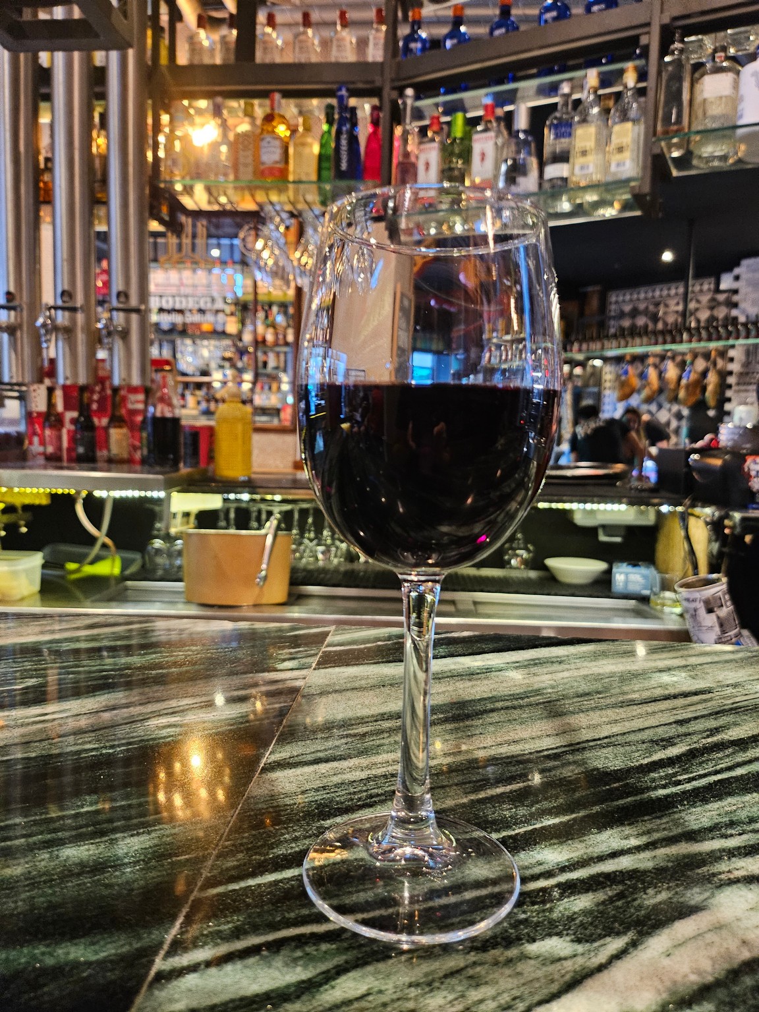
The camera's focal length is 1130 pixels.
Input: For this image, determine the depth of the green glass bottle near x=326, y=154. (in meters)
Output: The depth is 2.96 metres.
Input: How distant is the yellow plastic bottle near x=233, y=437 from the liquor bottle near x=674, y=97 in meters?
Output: Straight line: 1.29 metres.
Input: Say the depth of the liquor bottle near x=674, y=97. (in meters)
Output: It's 2.54 metres away.
